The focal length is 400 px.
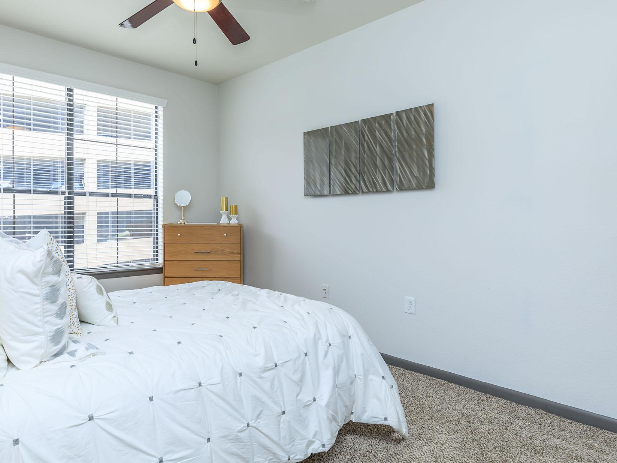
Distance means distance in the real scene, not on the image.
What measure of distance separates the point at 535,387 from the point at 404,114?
6.17 ft

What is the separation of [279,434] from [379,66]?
2.61 m

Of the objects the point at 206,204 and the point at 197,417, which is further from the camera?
the point at 206,204

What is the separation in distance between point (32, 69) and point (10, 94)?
0.27 metres

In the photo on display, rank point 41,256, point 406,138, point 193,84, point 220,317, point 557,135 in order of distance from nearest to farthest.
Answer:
1. point 41,256
2. point 220,317
3. point 557,135
4. point 406,138
5. point 193,84

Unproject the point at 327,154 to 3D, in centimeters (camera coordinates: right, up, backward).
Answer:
(14, 65, -337)

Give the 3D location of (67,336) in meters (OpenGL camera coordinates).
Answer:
(-0.84, -0.37, -1.34)

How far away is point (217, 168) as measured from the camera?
4438 millimetres

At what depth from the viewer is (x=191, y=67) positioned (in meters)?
3.84

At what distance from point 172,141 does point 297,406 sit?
3169 mm

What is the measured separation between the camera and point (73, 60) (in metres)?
3.28

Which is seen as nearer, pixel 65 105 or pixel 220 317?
pixel 220 317

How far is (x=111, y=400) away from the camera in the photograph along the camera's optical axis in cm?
115

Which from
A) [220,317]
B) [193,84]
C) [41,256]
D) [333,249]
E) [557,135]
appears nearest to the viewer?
[41,256]

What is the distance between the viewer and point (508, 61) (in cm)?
251

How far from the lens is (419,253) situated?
2914mm

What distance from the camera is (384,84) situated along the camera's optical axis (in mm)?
3056

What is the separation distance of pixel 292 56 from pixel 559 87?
7.11ft

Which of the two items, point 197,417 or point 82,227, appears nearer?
point 197,417

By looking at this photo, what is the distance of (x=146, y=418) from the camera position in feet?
3.94

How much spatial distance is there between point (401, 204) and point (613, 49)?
1.39m

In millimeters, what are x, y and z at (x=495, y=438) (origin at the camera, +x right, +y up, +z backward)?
(897, -1004, -2081)

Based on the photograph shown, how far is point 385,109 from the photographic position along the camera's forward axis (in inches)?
120
